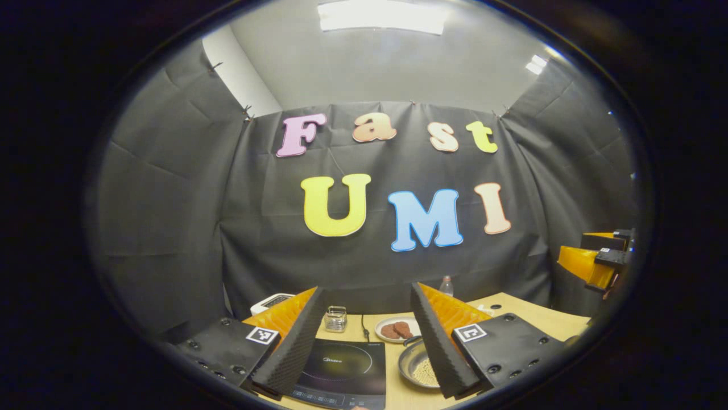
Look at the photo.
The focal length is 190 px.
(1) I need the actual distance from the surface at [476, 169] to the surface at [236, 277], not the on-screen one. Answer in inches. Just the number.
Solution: 61.9
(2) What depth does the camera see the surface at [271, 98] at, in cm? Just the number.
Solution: 185.8
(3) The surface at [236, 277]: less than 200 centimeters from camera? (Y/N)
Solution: Y
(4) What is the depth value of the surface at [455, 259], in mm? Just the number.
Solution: 771
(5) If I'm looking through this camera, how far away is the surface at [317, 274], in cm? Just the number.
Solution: 80.5
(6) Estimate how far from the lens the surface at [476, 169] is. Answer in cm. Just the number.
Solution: 90.3
